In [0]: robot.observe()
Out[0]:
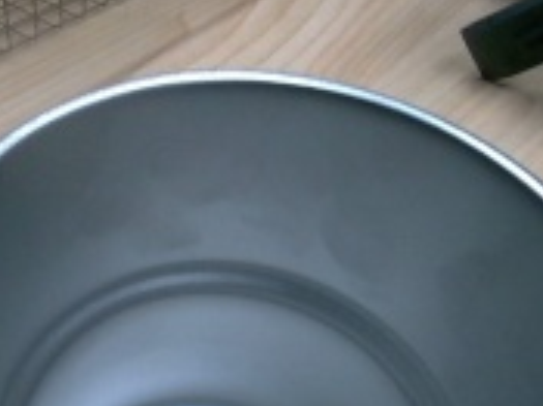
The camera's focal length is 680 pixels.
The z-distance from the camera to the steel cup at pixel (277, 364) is 5.0 inches.
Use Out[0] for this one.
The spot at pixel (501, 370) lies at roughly 3.9 inches from the camera.
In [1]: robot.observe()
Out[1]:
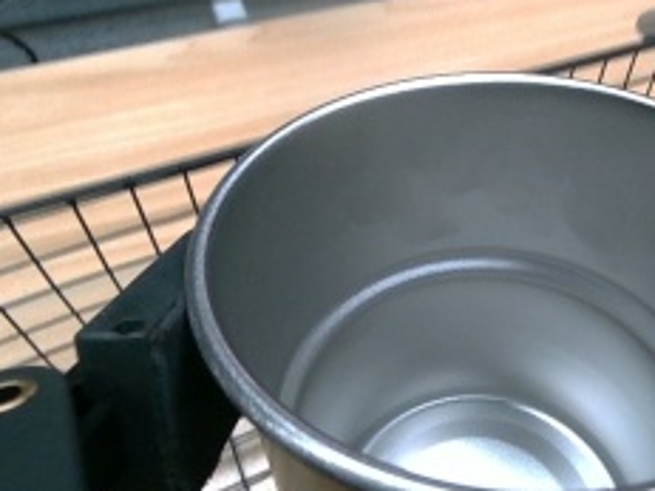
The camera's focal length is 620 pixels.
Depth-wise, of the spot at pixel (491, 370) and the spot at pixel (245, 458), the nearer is the spot at pixel (491, 370).
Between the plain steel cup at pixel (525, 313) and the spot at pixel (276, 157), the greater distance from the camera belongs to the plain steel cup at pixel (525, 313).
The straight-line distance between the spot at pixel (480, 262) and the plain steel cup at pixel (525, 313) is 0.5 inches.
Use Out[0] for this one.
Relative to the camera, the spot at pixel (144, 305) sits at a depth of 4.6 inches.
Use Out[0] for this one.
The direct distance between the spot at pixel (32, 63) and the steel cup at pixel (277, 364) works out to 6.7 inches.
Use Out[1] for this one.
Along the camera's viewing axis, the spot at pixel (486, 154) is 3.9 inches out.
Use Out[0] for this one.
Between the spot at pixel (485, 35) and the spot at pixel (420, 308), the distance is 7.3 inches.
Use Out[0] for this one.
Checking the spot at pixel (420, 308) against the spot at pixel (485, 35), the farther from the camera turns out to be the spot at pixel (485, 35).
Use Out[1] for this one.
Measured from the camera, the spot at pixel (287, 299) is 3.7 inches away.
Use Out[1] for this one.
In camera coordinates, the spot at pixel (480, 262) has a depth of 4.5 inches.
